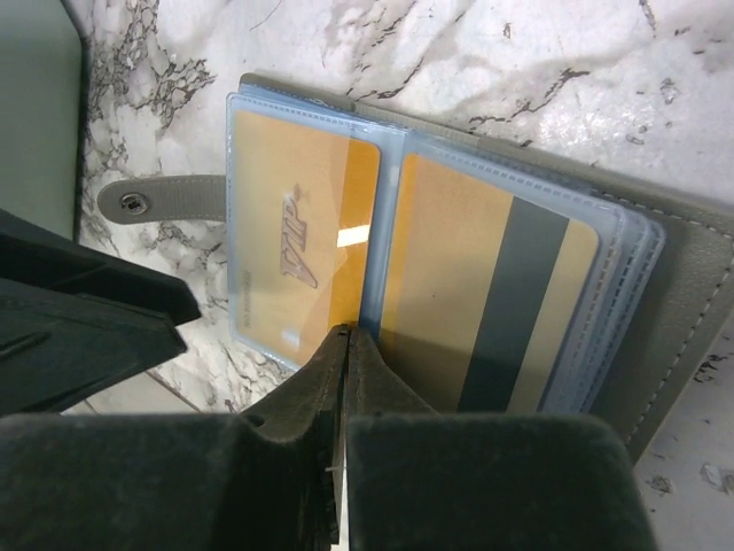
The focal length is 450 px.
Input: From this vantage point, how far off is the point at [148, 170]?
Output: 257 millimeters
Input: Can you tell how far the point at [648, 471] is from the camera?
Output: 99 millimeters
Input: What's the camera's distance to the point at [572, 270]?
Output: 90 millimeters
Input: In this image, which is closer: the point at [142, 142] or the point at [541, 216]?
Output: the point at [541, 216]
